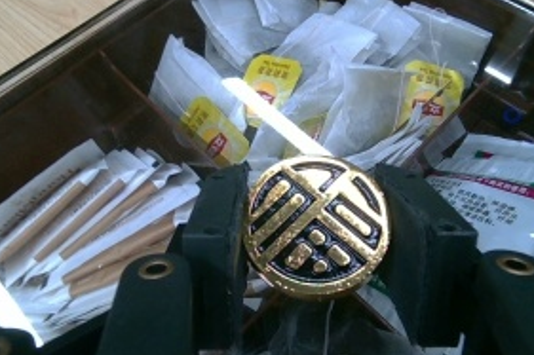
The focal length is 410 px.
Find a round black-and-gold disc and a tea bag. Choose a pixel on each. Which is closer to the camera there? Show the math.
Round black-and-gold disc: at (316, 226), depth ≈ 8.9 cm
Tea bag: at (369, 10), depth ≈ 18.4 cm
Comparison: 8.9 < 18.4
Closer to the camera: round black-and-gold disc
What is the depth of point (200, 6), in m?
0.19
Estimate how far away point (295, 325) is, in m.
0.12
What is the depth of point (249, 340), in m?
0.12
